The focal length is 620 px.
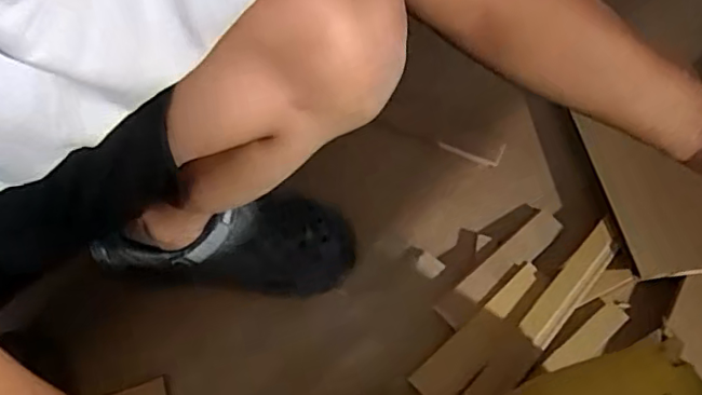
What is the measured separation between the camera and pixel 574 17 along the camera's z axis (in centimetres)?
49.2

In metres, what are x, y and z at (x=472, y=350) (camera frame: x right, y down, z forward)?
(0.132, 0.166, 0.679)

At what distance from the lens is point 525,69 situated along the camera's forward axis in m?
0.506

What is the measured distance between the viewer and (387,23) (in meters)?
0.363

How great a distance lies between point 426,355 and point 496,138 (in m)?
0.329

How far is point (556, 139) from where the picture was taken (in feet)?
2.791

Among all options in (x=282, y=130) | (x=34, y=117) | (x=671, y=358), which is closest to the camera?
(x=34, y=117)

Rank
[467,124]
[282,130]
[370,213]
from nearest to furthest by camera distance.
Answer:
1. [282,130]
2. [370,213]
3. [467,124]

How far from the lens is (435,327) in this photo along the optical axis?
27.91 inches

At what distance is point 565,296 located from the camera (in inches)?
27.81

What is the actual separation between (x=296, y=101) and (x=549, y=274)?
1.561 ft

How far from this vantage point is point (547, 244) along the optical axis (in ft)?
2.510

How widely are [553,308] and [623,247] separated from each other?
0.129 meters

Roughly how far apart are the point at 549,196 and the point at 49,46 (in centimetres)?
67.5

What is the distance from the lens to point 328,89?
0.359 metres

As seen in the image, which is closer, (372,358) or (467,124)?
(372,358)

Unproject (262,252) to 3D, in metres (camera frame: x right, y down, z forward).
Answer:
(-0.098, 0.061, 0.695)

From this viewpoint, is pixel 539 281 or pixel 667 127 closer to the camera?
pixel 667 127

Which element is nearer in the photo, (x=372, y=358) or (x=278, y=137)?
(x=278, y=137)

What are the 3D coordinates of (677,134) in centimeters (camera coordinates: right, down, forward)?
(27.5, -5.3, 52.4)

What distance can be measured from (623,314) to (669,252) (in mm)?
120

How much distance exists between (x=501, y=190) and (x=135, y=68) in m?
0.603

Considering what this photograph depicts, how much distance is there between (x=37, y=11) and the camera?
0.785 ft
